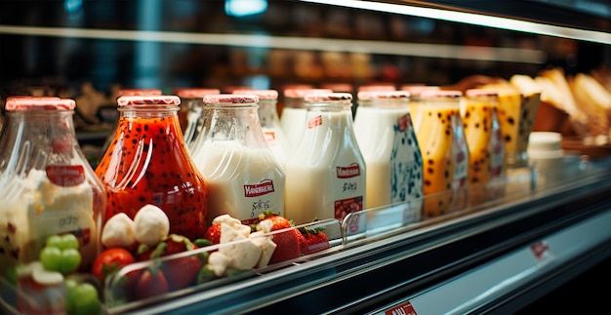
Measured from the camera, the jar lid at pixel <38, 103> is 79.6 cm away.
Along the camera's viewing axis, the glass bottle at pixel <153, 166> is 87.3 cm out.
The strawberry at pixel <282, 238> is at a depth of 86.9 cm.
A string stretched from the bottle with polka dot label at pixel <389, 149> to the strawberry at pixel <282, 238> would measure 26.0 cm.
The camera sees the bottle with polka dot label at pixel <389, 149> at a depth of 108.5 cm.
The estimated distance from the jar lid at pixel <38, 103> to the milk bottle at pixel <326, 163> is 32.3 cm.
The distance from the camera to the milk bottle at pixel <326, 163> is 99.6 cm.
Looking through the camera, the point at <386, 109> is about 110.5 cm away.
